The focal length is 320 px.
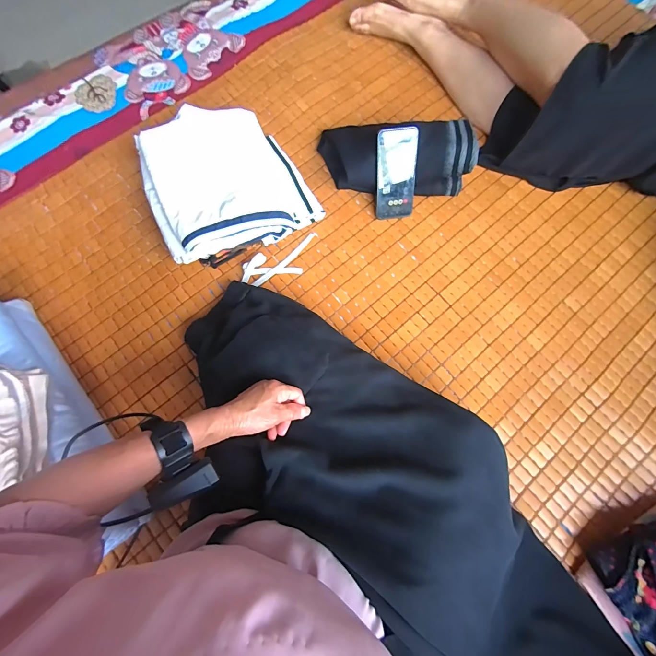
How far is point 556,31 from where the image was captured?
1.893 feet

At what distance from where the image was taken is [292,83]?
2.535 ft

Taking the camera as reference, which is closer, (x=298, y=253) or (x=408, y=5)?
(x=298, y=253)

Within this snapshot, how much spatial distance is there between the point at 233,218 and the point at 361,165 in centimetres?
26.9

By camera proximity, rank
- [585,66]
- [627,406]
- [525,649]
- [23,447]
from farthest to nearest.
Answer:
[627,406], [585,66], [525,649], [23,447]

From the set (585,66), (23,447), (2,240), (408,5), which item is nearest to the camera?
(23,447)

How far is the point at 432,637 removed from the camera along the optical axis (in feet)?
1.133

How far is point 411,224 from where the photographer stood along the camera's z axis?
0.690 m

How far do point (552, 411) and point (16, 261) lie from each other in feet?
3.615

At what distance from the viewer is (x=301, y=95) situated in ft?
2.512

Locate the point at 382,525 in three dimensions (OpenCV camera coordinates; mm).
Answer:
(67, 242, 389)

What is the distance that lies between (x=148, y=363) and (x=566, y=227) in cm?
91.8

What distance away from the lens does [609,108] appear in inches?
21.39

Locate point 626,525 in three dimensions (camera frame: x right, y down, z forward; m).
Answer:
(0.491, 0.324, 0.523)

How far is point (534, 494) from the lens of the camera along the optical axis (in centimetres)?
55.1

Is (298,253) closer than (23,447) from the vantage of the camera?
No

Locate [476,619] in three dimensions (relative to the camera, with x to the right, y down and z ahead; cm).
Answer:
(17.4, 34.2, 37.4)

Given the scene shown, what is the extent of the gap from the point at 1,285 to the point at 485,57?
3.667 feet

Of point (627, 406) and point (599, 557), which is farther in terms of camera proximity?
point (627, 406)

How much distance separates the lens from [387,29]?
761 mm

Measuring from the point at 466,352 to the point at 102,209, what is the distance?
809 mm

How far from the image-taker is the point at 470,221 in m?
0.697

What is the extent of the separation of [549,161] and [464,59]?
295 mm
